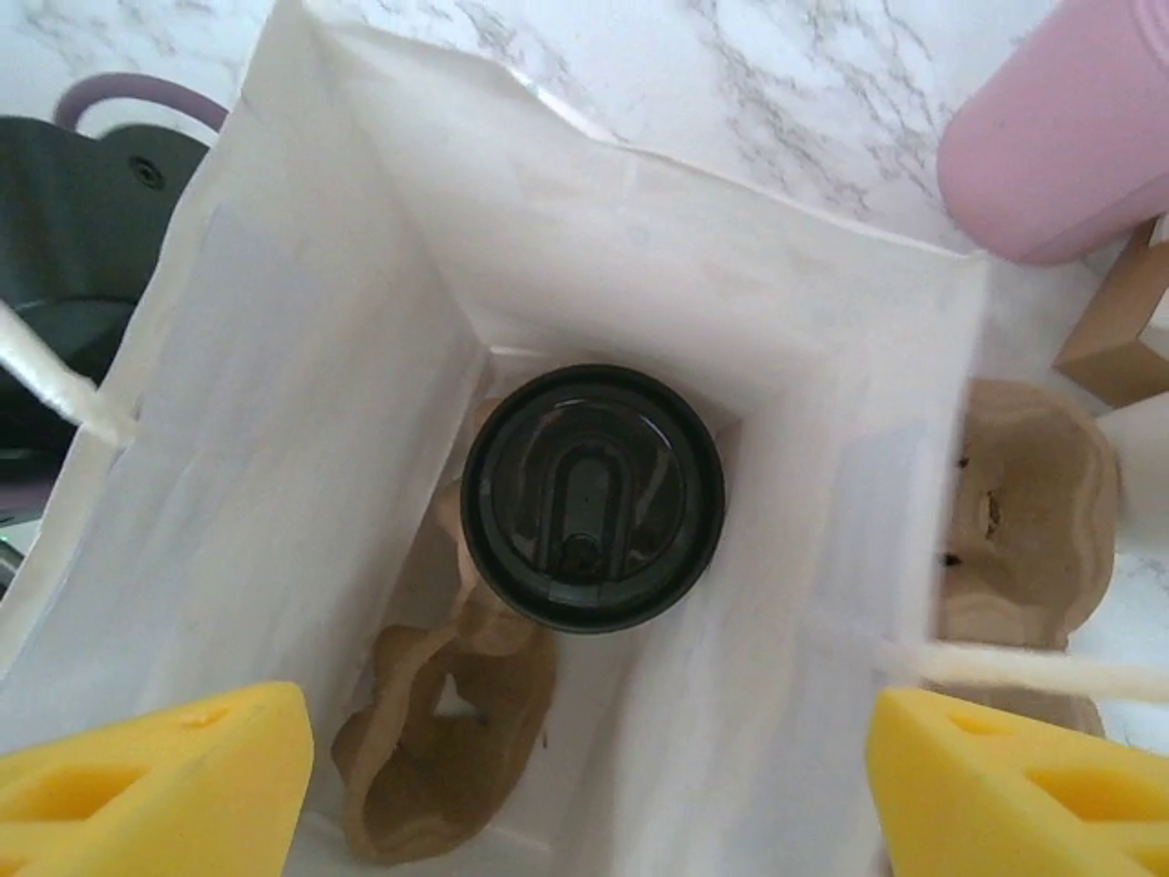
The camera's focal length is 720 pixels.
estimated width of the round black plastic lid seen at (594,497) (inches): 3.2
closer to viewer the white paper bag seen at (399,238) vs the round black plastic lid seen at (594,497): white paper bag
